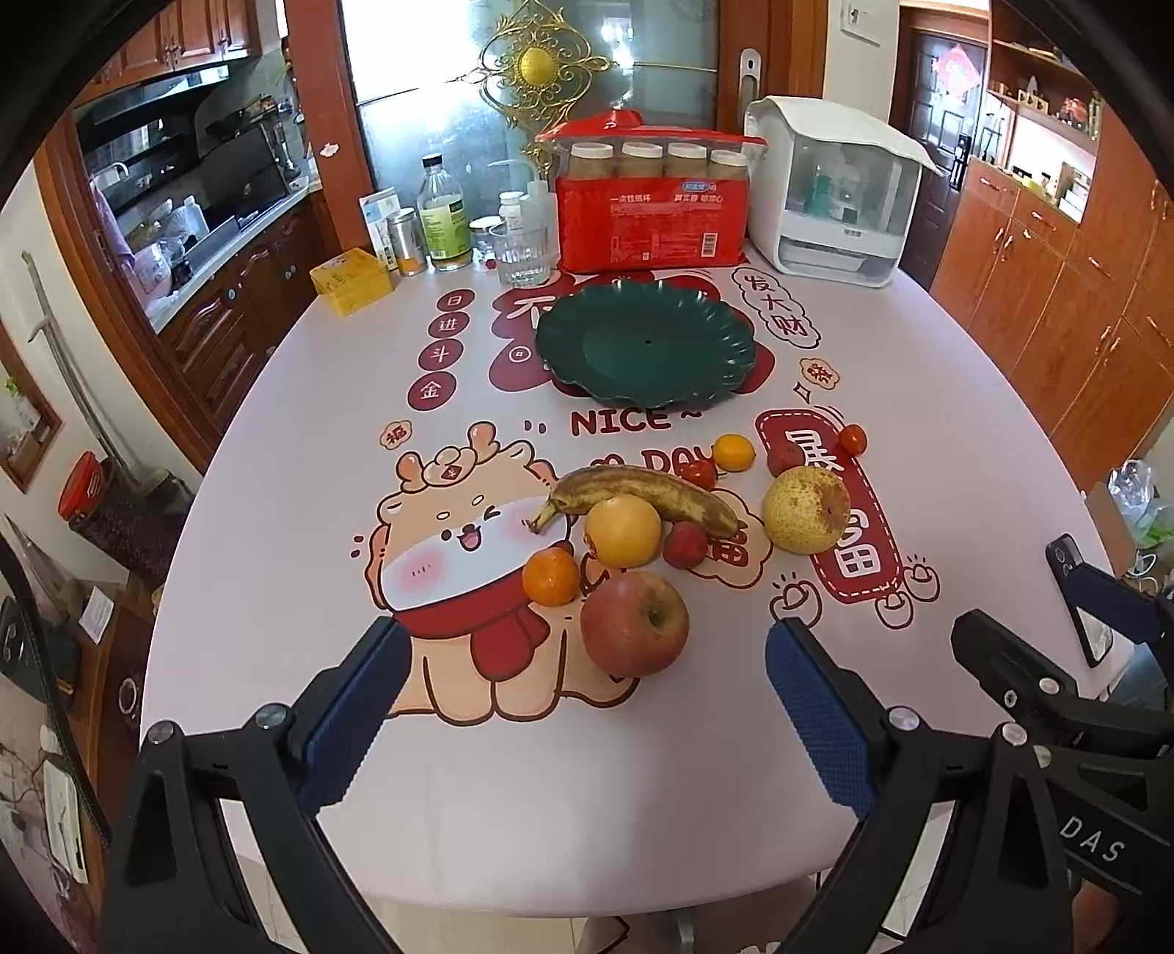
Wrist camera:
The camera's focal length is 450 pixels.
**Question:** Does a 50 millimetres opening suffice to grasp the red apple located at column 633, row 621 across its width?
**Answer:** No.

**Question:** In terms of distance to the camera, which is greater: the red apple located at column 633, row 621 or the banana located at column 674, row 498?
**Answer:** The banana.

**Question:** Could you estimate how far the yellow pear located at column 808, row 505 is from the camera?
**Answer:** 29.1 centimetres.

